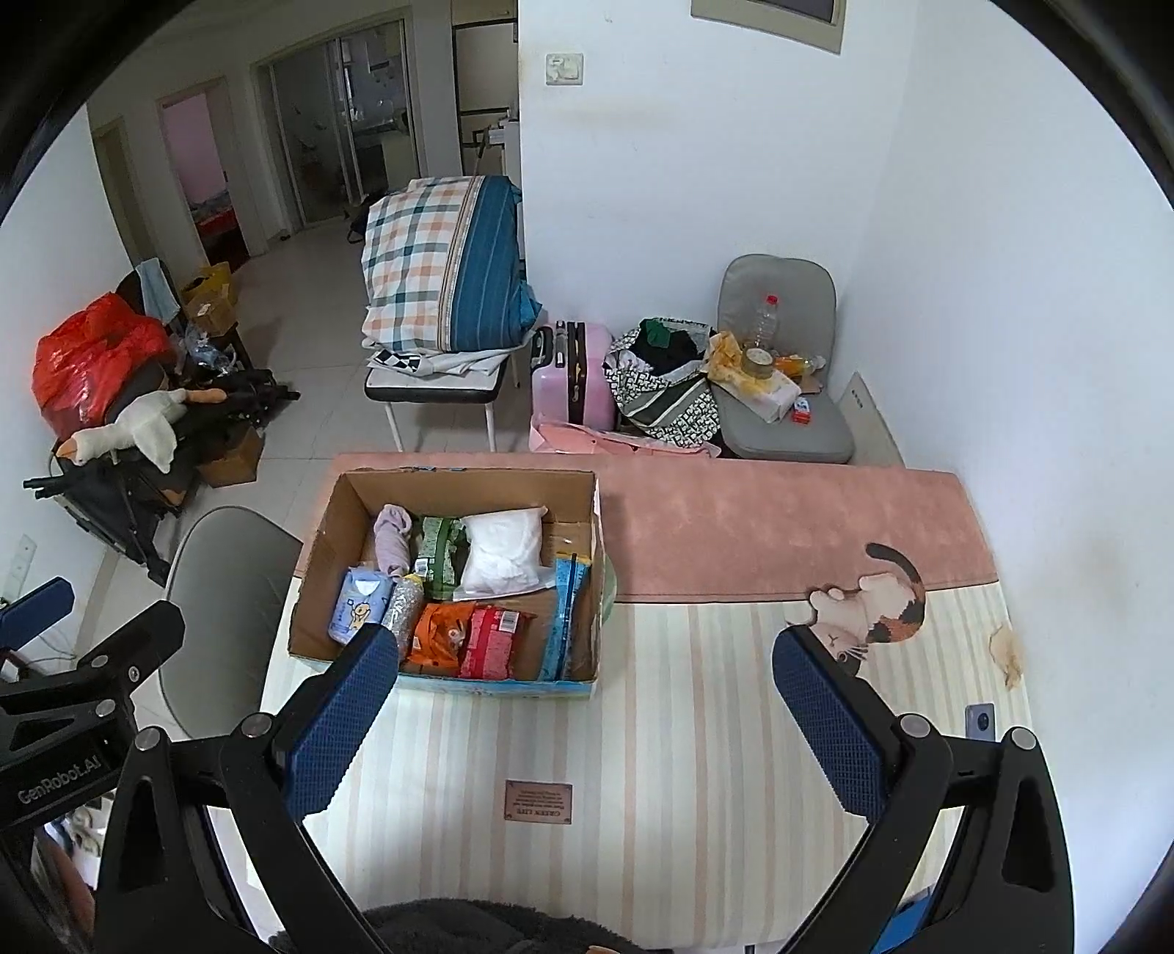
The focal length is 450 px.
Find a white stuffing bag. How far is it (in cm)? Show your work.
Pixel: (503, 564)
Endpoints: (495, 512), (505, 595)
Apparent span = sqrt((505 - 495)^2 + (595 - 512)^2) = 84 px
Actual span: about 10.1 cm
Depth = focal length * actual span / apparent span = 450 * 10.1 / 84 = 54.1 cm
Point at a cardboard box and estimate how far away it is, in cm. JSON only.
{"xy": [234, 465], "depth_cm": 145.0}
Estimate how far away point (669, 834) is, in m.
0.385
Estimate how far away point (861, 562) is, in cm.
58.0
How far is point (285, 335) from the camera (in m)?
2.109
